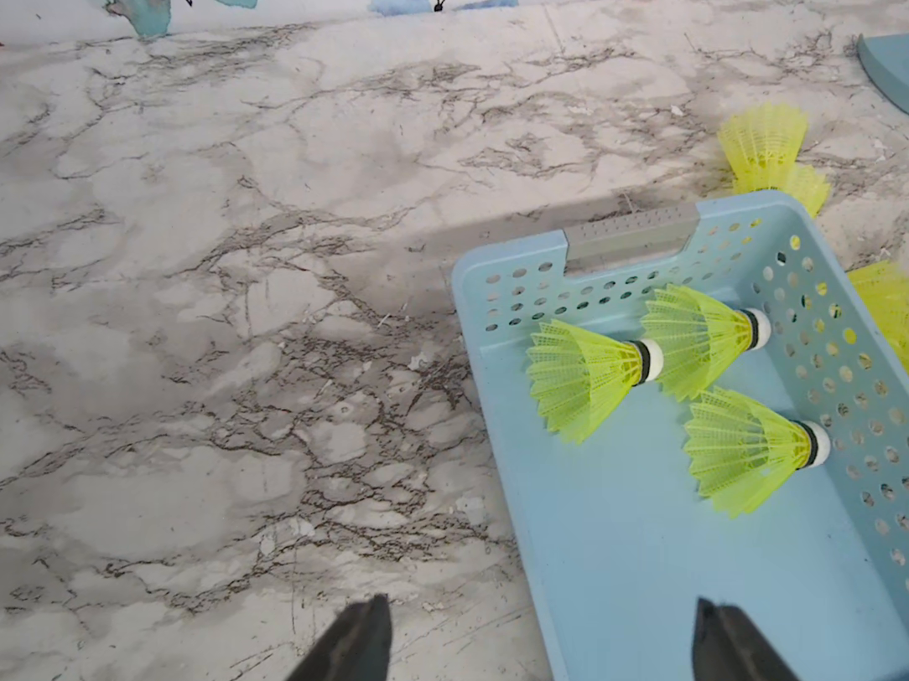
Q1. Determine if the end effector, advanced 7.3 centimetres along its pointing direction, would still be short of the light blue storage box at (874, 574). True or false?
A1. true

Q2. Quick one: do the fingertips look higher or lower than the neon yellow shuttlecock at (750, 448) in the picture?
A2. lower

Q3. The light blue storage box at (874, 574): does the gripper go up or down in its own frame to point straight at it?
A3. down

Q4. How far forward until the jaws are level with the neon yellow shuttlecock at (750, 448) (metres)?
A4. around 0.186 metres

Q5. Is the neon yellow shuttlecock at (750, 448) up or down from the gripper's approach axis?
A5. down

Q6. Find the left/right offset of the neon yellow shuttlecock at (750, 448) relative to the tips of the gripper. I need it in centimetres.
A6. right: 11.9 centimetres

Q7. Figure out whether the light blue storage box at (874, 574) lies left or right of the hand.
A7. right

